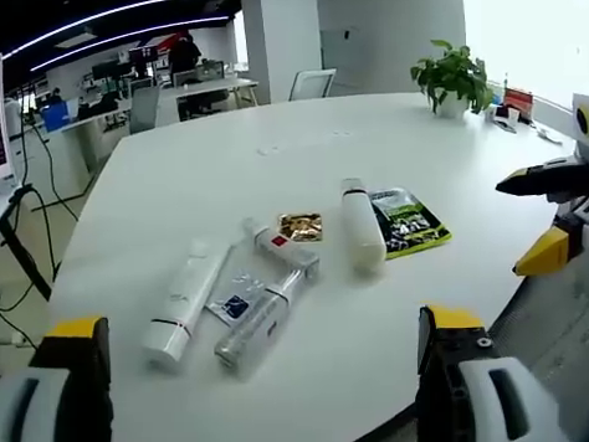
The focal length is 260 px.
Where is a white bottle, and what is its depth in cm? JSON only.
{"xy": [362, 230], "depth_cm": 29.2}
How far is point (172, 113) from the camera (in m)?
2.265
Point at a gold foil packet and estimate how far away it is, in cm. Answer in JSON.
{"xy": [301, 227], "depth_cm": 37.1}
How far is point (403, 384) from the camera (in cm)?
15.6
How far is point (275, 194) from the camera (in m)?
0.464
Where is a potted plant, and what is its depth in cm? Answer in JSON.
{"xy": [452, 81], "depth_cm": 75.4}
